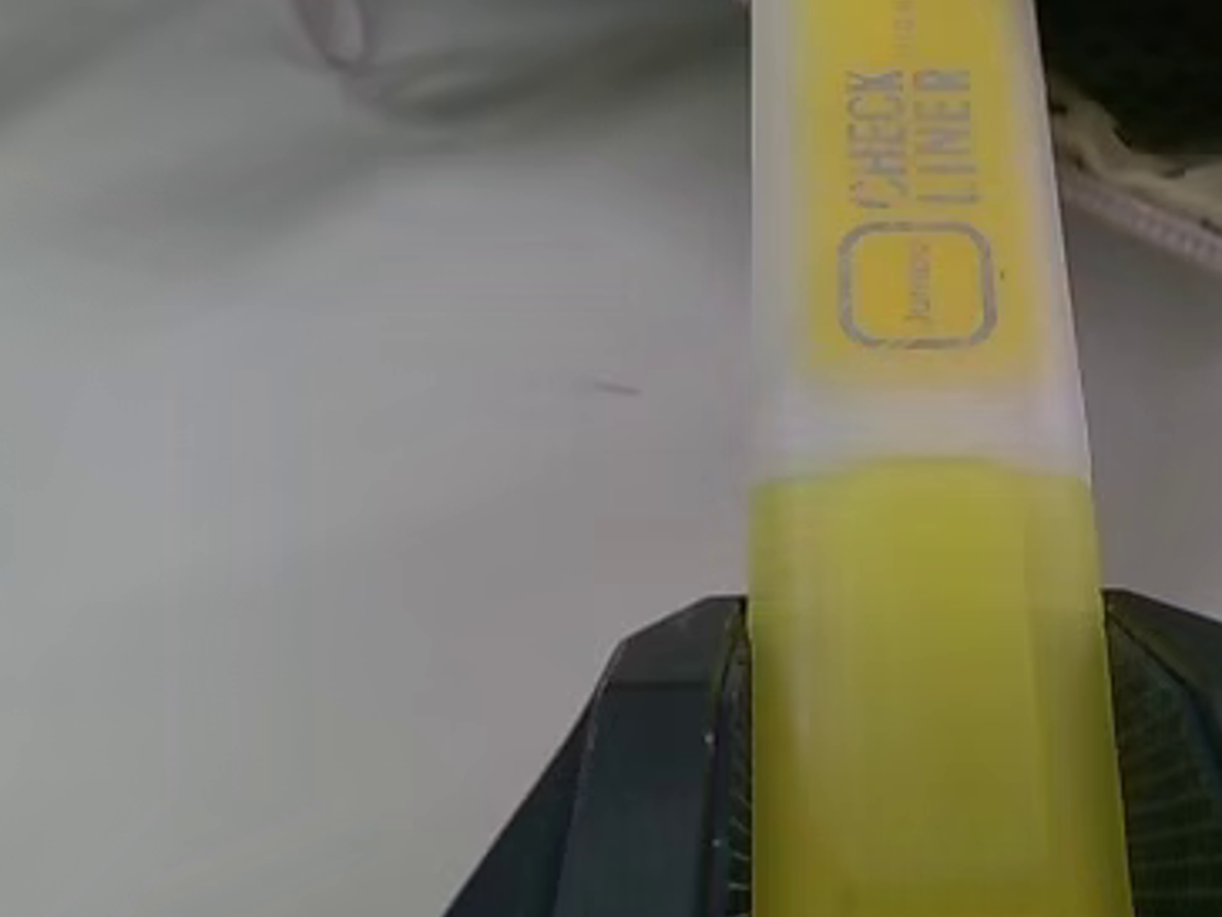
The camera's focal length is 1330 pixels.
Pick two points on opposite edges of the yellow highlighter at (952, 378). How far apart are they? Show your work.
True size ≈ 2.3 cm
Endpoints: (758, 382), (1074, 376)
Size in the image = √((1074 − 758)² + (382 − 376)²) = 316 px
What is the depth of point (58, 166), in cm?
18.0
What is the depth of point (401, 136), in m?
0.191
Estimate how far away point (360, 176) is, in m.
0.187
